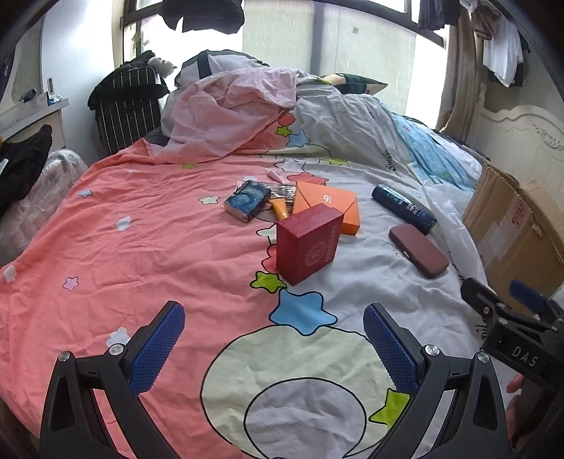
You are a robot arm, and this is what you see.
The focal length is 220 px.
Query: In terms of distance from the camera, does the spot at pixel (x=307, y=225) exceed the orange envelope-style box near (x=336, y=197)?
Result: No.
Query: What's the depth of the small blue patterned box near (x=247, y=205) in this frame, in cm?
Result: 30.8
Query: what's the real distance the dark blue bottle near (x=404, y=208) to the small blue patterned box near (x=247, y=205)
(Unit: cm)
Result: 26.9
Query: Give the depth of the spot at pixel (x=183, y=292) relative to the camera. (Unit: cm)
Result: 22.1
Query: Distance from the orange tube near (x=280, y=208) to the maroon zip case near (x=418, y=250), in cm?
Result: 21.7
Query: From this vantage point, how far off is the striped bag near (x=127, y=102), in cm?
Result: 58.3
